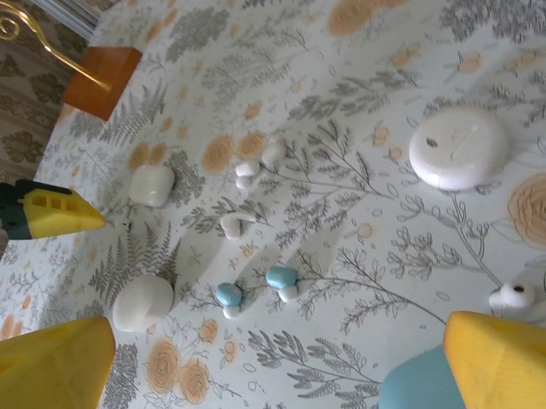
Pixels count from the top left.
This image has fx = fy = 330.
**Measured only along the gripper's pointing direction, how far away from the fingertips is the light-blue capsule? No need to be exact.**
28 millimeters.

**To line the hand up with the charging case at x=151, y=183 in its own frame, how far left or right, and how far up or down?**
127 millimeters to the left, 54 millimeters down.

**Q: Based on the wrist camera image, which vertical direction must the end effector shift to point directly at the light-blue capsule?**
Down.

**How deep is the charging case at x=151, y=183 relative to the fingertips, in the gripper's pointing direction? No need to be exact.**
250 millimeters.

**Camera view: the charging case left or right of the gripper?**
Left.

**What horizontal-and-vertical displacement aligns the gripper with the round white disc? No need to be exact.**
97 millimeters to the right, 24 millimeters up.

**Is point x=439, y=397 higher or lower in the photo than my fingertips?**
Lower.

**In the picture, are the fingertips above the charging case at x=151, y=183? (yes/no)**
No.

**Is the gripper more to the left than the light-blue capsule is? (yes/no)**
Yes.

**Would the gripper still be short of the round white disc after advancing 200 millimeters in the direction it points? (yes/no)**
No.

